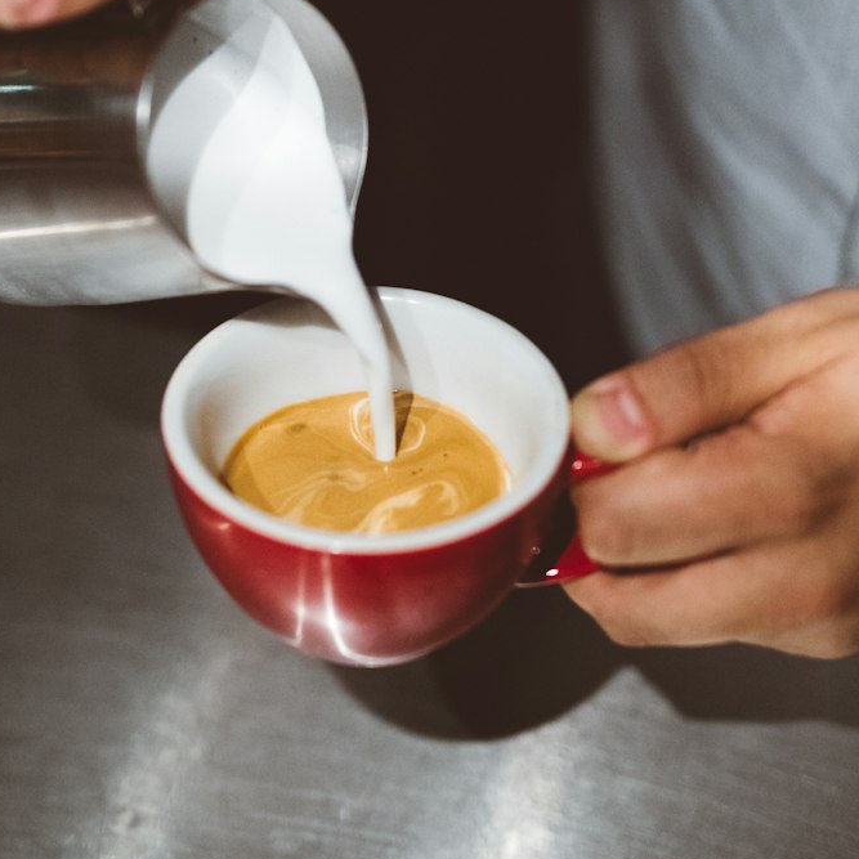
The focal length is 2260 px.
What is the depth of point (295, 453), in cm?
53.2
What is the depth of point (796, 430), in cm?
49.4
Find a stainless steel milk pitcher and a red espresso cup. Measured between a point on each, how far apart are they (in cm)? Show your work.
Stainless steel milk pitcher: at (83, 142), depth ≈ 46.7 cm
Red espresso cup: at (389, 566), depth ≈ 46.4 cm
Difference across the image ≈ 10.8 cm
Depth difference = 46.7 - 46.4 = 0.3 cm
Total distance = sqrt(difference across the image^2 + depth difference^2) = sqrt(10.8^2 + 0.3^2) = 10.8 cm
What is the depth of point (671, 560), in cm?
49.9
